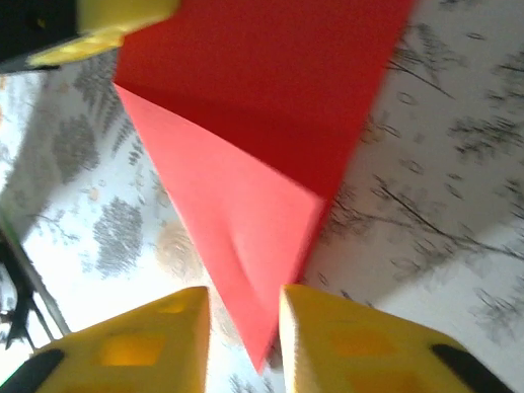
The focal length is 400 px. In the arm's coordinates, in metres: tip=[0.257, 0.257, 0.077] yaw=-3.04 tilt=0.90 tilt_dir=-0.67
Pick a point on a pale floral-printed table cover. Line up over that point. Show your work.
Pale floral-printed table cover: at (442, 236)
Going straight down, the gripper lands at: (368, 270)
Error right in the picture ≈ 0.026 m
Error up in the picture ≈ 0.012 m
Picture right, in the arm's axes = (cos(yaw), sin(yaw)) = (cos(-3.04), sin(-3.04)) = (-0.995, -0.101)
Picture up, in the arm's axes = (-sin(yaw), cos(yaw)) = (0.101, -0.995)
Move = error right × picture right + error up × picture up = 0.026 × (-0.995, -0.101) + 0.012 × (0.101, -0.995) = (-0.025, -0.015) m
New position = tip + move = (0.257, 0.257) + (-0.025, -0.015) = (0.232, 0.242) m
Distance to move = √((-0.025)² + (-0.015)²) = 0.029 m
Lined up already (within 0.02 m)? 0.029 ≥ 0.02, so no
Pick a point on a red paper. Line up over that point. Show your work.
Red paper: at (245, 91)
Going straight down, the gripper lands at: (368, 270)
Error right in the picture ≈ -0.032 m
Error up in the picture ≈ 0.068 m
Picture right, in the arm's axes = (cos(yaw), sin(yaw)) = (cos(-3.04), sin(-3.04)) = (-0.995, -0.101)
Picture up, in the arm's axes = (-sin(yaw), cos(yaw)) = (0.101, -0.995)
Move = error right × picture right + error up × picture up = -0.032 × (-0.995, -0.101) + 0.068 × (0.101, -0.995) = (0.039, -0.064) m
New position = tip + move = (0.257, 0.257) + (0.039, -0.064) = (0.296, 0.193) m
Distance to move = √(0.039² + (-0.064)²) = 0.075 m
Lined up already (within 0.02 m)? 0.075 ≥ 0.02, so no
